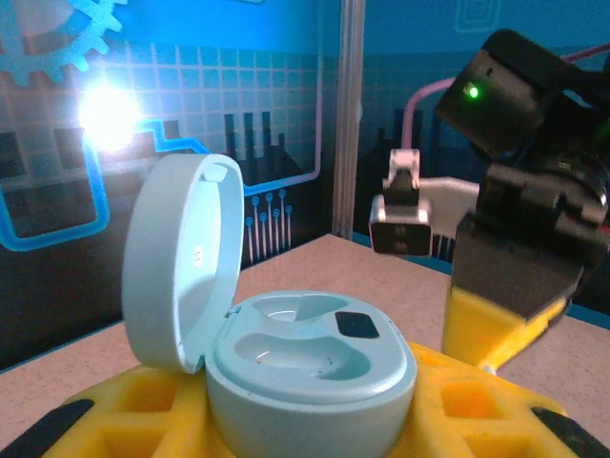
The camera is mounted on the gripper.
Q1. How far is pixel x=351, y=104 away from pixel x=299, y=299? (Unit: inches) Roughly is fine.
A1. About 31 inches.

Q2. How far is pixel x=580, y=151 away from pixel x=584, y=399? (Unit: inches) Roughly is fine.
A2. About 14 inches.

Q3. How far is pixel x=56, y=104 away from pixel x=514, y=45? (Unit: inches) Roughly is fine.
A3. About 20 inches.

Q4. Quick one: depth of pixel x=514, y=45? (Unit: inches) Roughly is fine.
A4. About 9 inches.

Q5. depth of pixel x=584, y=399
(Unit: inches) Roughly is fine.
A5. About 17 inches.

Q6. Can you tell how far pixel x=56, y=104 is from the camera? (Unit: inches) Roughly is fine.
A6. About 18 inches.

